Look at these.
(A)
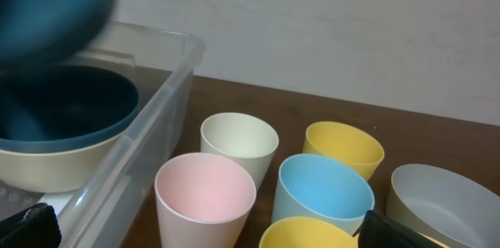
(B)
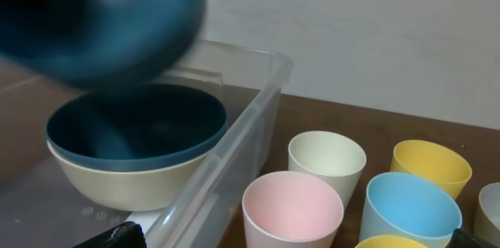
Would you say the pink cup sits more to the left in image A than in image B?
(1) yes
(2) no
(1) yes

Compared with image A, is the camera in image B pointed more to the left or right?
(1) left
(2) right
(1) left

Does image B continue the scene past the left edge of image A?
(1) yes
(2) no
(1) yes

